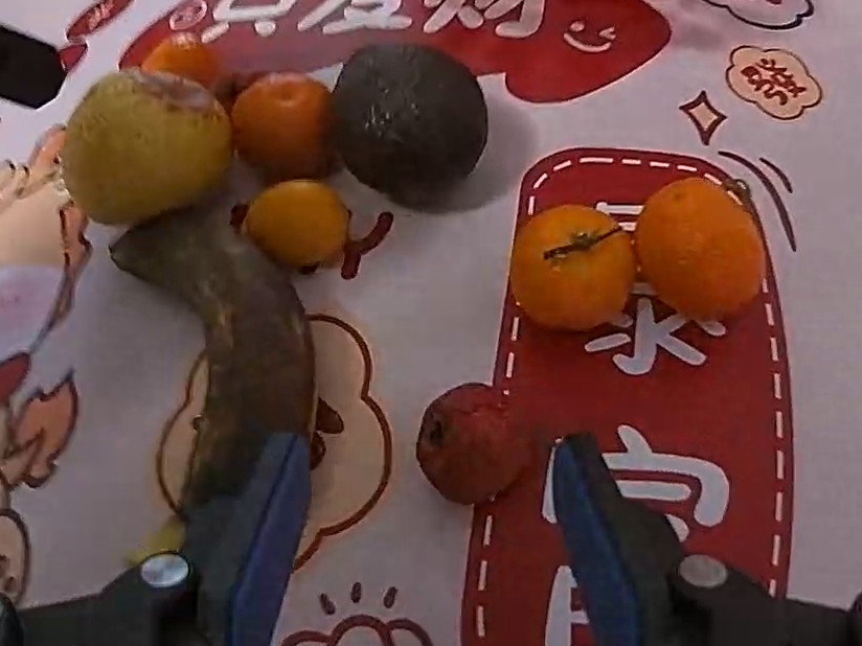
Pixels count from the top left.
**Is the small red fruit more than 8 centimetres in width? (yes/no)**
no

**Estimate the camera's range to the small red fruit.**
16.1 centimetres

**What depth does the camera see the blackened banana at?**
18.4 centimetres

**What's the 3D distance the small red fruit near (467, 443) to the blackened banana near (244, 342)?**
7.2 centimetres

